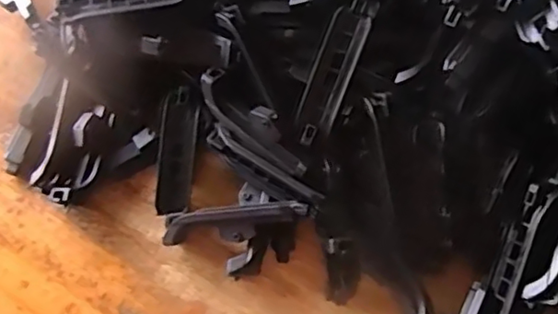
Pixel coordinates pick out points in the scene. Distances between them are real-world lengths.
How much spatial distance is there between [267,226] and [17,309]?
0.135 metres

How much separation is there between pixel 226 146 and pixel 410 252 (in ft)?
0.345

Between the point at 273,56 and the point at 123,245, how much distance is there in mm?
125

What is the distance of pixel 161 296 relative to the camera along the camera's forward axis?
0.311 meters

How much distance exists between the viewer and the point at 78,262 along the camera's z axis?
316 millimetres

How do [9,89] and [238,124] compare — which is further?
[9,89]

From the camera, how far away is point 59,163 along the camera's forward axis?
0.316 meters

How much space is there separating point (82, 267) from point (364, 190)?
0.150m

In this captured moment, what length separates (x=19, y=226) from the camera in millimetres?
325

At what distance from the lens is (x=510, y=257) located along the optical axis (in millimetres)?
292

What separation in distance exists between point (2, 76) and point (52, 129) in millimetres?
66

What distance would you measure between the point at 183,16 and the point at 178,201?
0.094 meters

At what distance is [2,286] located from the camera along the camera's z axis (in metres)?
0.314

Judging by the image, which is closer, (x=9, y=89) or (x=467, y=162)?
(x=467, y=162)

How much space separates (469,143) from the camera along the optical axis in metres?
0.300

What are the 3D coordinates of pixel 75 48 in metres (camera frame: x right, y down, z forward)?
(-0.106, -0.057, 0.316)

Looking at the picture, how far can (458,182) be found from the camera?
300 mm

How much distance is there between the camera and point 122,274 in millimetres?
313

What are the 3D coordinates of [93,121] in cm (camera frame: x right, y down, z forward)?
(-9.9, -1.9, 32.5)

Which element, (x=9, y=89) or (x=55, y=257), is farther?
(x=9, y=89)

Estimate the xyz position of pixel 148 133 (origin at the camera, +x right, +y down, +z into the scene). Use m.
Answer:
(-0.069, -0.013, 0.323)
